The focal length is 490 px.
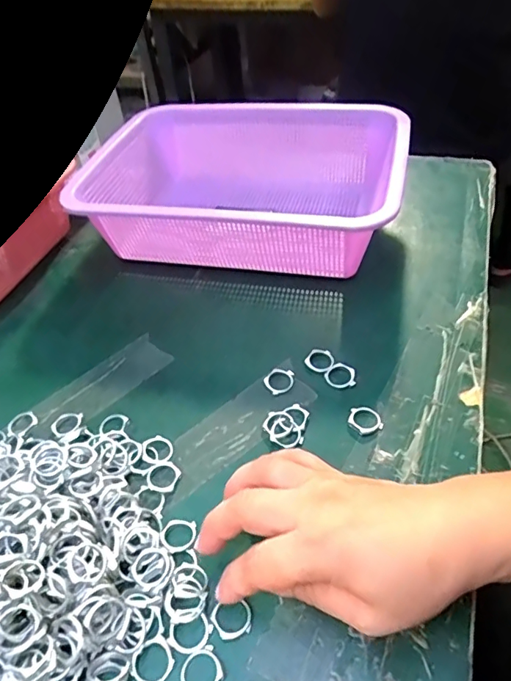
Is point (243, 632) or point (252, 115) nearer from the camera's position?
point (243, 632)

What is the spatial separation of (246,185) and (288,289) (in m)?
0.200

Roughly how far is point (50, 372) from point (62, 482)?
0.127 metres

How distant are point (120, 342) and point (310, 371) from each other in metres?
0.167

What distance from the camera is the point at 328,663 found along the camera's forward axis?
0.819 ft

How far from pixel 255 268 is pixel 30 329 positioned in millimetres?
210

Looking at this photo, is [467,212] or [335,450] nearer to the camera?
[335,450]

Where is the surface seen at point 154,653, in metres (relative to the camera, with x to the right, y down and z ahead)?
(-0.053, 0.164, 0.258)

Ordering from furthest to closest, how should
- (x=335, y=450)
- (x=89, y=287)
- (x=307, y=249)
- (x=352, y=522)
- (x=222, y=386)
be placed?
1. (x=89, y=287)
2. (x=307, y=249)
3. (x=222, y=386)
4. (x=335, y=450)
5. (x=352, y=522)

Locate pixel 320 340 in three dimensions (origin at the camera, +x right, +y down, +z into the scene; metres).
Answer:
(0.053, 0.000, 0.399)

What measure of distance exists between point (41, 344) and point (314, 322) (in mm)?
236

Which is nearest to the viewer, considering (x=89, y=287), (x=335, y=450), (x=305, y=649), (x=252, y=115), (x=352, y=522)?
(x=352, y=522)

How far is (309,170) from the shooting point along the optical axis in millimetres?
554

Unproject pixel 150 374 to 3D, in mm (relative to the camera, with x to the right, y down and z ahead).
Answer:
(-84, 27, 394)

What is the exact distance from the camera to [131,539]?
0.289 metres

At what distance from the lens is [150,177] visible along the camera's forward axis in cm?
56.7

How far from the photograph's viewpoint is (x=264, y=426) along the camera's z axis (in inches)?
13.67

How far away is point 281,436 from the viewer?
1.118 ft

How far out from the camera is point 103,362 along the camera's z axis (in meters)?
0.408

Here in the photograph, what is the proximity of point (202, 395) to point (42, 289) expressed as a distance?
21.7cm

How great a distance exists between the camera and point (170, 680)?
25.0 cm

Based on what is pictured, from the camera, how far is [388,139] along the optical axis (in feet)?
1.615
